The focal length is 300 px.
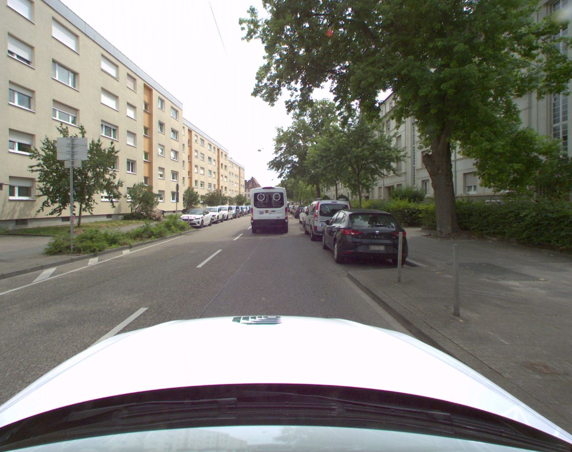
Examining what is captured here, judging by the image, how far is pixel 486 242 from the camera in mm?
10779

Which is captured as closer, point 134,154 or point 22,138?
point 22,138

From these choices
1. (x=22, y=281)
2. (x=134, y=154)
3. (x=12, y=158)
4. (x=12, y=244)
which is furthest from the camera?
(x=134, y=154)

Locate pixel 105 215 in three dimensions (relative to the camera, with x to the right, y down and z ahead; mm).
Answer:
(-15895, -872, 24102)

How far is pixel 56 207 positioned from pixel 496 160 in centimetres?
2118

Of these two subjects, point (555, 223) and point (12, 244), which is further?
point (12, 244)

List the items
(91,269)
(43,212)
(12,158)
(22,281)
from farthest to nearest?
(43,212)
(12,158)
(91,269)
(22,281)

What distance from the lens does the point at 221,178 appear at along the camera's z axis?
69.9 metres

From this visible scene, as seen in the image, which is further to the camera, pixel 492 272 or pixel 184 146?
pixel 184 146

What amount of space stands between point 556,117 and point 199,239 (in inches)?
823

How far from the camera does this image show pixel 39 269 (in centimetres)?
721

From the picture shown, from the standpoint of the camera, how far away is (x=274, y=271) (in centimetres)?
664

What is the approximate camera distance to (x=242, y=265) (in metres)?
7.30

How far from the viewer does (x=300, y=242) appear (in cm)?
1230

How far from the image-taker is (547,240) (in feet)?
31.0

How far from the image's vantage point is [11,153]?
15224 mm

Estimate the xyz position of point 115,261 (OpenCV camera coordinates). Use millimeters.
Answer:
(-4944, 1018, 8082)

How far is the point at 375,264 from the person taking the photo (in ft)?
25.7

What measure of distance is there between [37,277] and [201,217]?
49.6ft

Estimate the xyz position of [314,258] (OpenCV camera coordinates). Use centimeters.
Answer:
(70, 86, 846)

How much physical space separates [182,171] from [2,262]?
34.4m

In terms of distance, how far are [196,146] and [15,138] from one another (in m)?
38.0

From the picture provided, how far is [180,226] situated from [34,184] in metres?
9.79
